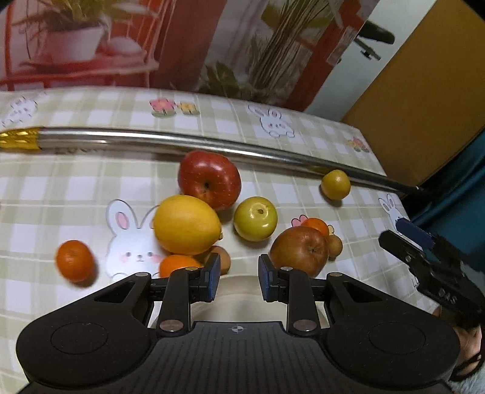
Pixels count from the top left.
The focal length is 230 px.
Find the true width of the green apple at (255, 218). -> about 4.6 cm
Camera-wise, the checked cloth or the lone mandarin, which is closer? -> the lone mandarin
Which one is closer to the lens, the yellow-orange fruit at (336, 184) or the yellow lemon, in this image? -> the yellow lemon
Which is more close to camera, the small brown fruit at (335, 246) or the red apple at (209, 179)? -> the red apple
